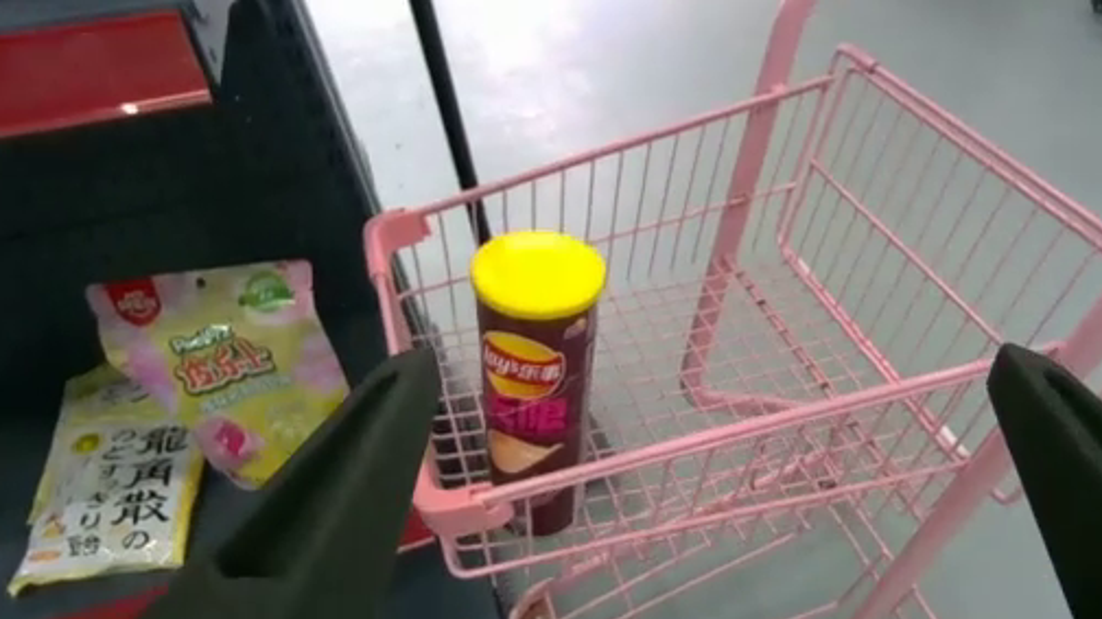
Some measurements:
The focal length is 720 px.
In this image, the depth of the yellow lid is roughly 36.5 centimeters.
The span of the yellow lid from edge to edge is 6.6 centimeters.
